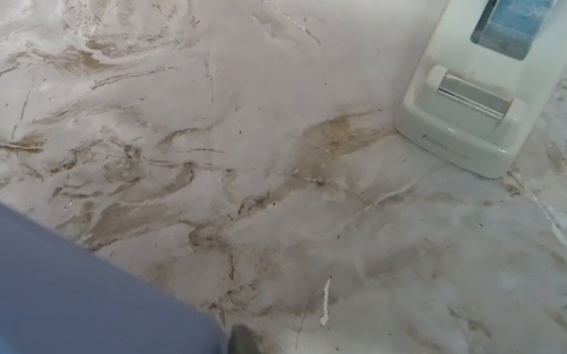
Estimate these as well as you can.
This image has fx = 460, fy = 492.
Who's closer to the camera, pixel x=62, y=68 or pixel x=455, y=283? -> pixel x=455, y=283
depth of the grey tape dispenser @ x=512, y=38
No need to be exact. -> 211 millimeters
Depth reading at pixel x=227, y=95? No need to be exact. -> 260 millimeters
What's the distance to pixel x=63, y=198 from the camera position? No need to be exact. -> 252 millimeters
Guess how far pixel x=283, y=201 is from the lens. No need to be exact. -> 241 millimeters
